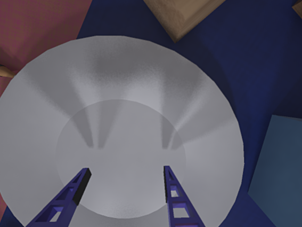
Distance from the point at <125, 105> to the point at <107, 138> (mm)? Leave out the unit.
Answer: 37
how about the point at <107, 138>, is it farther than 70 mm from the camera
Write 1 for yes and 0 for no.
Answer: 1
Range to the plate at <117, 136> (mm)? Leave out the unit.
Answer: 120
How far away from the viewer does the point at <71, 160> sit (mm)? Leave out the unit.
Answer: 128
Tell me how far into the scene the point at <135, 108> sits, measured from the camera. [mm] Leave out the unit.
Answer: 114
